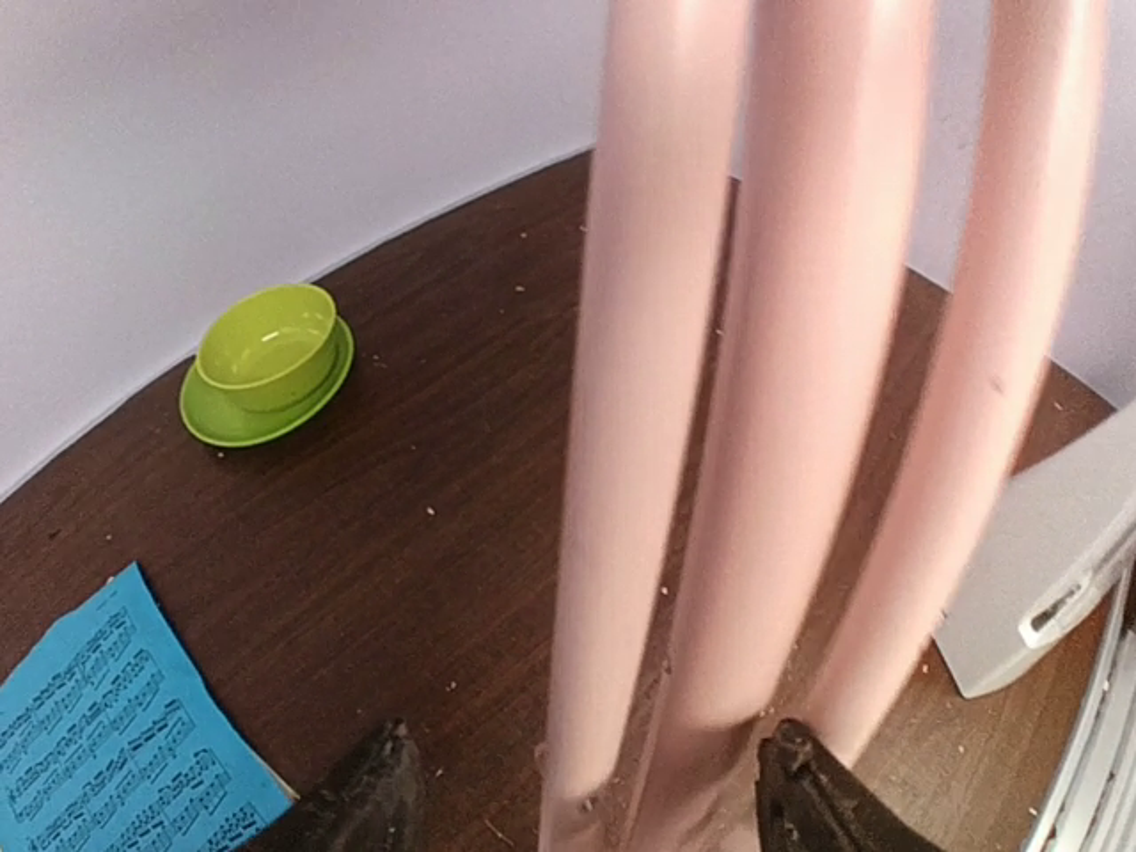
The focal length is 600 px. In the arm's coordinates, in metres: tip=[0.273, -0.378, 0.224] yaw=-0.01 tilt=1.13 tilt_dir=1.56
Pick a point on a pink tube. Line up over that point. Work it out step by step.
Pink tube: pixel (941, 453)
Where the gripper would land: (589, 754)
Offset right in the image ≈ 0.036 m
Offset up in the image ≈ 0.015 m
Image right, in the arm's axes = (cos(yaw), sin(yaw)) = (cos(-0.01), sin(-0.01)) = (1.000, -0.010)
Image up, in the arm's axes = (-sin(yaw), cos(yaw)) = (0.010, 1.000)
Move = offset right · image right + offset up · image up = 0.036 · (1.000, -0.010) + 0.015 · (0.010, 1.000) = (0.036, 0.015) m
New position = tip + move = (0.273, -0.378) + (0.036, 0.015) = (0.309, -0.363) m
Length of the move = √(0.036² + 0.015²) = 0.039 m
Already lined up (within 0.02 m)? 0.039 ≥ 0.02, so no
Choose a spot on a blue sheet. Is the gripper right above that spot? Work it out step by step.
Blue sheet: pixel (125, 758)
Where the gripper would land: (589, 754)
Offset right in the image ≈ -0.275 m
Offset up in the image ≈ -0.004 m
Image right, in the arm's axes = (cos(yaw), sin(yaw)) = (cos(-0.01), sin(-0.01)) = (1.000, -0.010)
Image up, in the arm's axes = (-sin(yaw), cos(yaw)) = (0.010, 1.000)
Move = offset right · image right + offset up · image up = -0.275 · (1.000, -0.010) + (-0.004) · (0.010, 1.000) = (-0.275, -0.001) m
New position = tip + move = (0.273, -0.378) + (-0.275, -0.001) = (-0.002, -0.379) m
Length of the move = √((-0.275)² + (-0.001)²) = 0.275 m
Lined up (within 0.02 m)? 0.275 ≥ 0.02, so no
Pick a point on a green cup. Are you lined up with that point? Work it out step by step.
Green cup: pixel (267, 354)
Where the gripper would land: (589, 754)
Offset right in the image ≈ -0.256 m
Offset up in the image ≈ 0.310 m
Image right, in the arm's axes = (cos(yaw), sin(yaw)) = (cos(-0.01), sin(-0.01)) = (1.000, -0.010)
Image up, in the arm's axes = (-sin(yaw), cos(yaw)) = (0.010, 1.000)
Move = offset right · image right + offset up · image up = -0.256 · (1.000, -0.010) + 0.310 · (0.010, 1.000) = (-0.253, 0.313) m
New position = tip + move = (0.273, -0.378) + (-0.253, 0.313) = (0.020, -0.065) m
Length of the move = √((-0.253)² + 0.313²) = 0.402 m
Lined up (within 0.02 m)? 0.402 ≥ 0.02, so no
